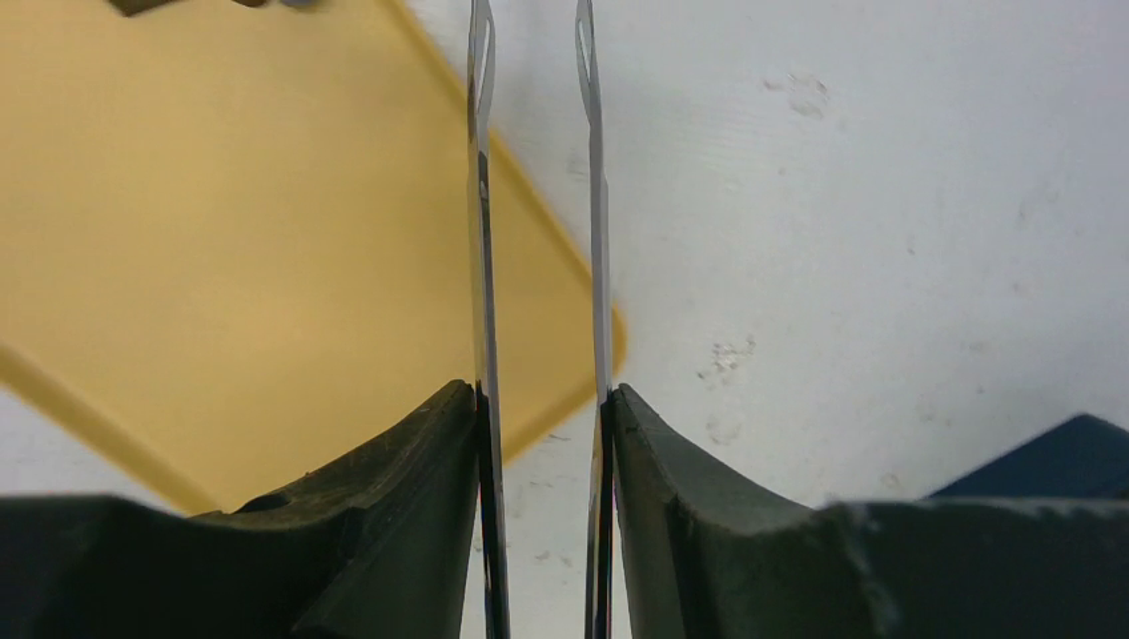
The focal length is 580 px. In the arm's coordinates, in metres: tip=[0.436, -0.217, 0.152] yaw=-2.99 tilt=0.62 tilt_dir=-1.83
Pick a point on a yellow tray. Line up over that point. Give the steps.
Yellow tray: pixel (237, 272)
Where the gripper would land: (476, 273)
Offset right in the image ≈ -0.103 m
Offset up in the image ≈ 0.006 m
Image right, in the arm's axes = (cos(yaw), sin(yaw)) = (cos(-2.99), sin(-2.99)) = (-0.989, -0.151)
Image up, in the arm's axes = (-sin(yaw), cos(yaw)) = (0.151, -0.989)
Move = offset right × image right + offset up × image up = -0.103 × (-0.989, -0.151) + 0.006 × (0.151, -0.989) = (0.103, 0.010) m
Target = tip + move = (0.436, -0.217) + (0.103, 0.010) = (0.539, -0.207) m
Distance to move = √(0.103² + 0.010²) = 0.103 m
Already lined up (within 0.02 m)? 0.103 ≥ 0.02, so no
